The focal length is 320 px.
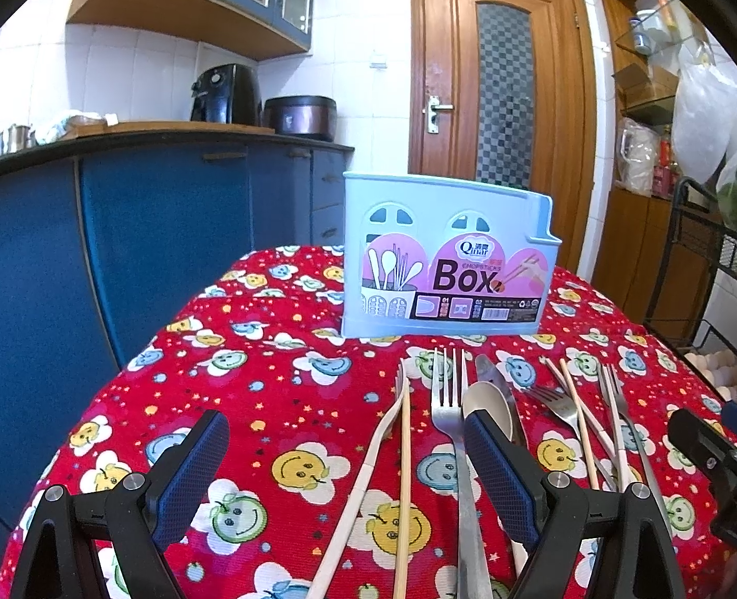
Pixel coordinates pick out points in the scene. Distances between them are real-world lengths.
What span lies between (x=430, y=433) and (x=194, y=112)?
105.6cm

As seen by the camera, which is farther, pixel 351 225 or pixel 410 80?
pixel 410 80

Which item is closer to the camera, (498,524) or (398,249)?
(498,524)

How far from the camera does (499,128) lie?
1181 mm

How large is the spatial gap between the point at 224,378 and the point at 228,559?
0.125 meters

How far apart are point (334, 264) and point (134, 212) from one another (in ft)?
1.183

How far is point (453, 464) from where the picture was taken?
0.492ft

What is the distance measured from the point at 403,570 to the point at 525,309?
23.4 centimetres

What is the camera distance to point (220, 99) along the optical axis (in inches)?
31.05

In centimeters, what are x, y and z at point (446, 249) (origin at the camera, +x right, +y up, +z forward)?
(5.8, 3.7, 23.3)

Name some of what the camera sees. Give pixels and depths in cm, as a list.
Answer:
- pale blue plastic utensil box [447, 260]: 23.7 cm
- steel spoon [486, 395]: 18.7 cm

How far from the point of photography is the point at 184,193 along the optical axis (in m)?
0.539

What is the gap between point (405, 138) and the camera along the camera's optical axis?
1316 mm

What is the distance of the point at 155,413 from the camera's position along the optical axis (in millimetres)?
159

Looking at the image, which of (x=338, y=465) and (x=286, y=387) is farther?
(x=286, y=387)

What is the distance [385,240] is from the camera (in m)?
0.236

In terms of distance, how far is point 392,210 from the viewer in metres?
0.228

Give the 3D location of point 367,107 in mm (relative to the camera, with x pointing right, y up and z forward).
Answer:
(10, 887, 1295)
